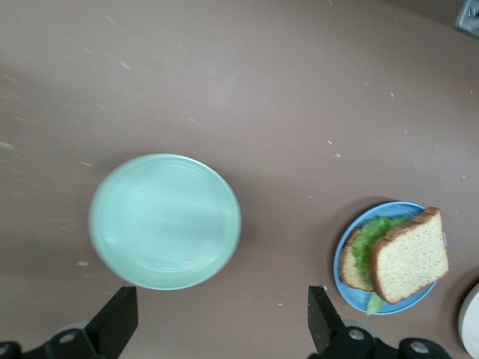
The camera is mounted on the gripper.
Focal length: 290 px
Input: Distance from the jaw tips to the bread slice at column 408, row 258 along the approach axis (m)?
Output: 0.250 meters
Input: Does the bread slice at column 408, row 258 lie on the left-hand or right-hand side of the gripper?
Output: right
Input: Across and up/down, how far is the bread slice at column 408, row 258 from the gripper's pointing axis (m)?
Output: right 0.252 meters; down 0.070 meters
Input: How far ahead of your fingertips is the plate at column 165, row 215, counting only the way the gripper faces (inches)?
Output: 10.0 inches
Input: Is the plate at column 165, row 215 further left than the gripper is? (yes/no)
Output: yes
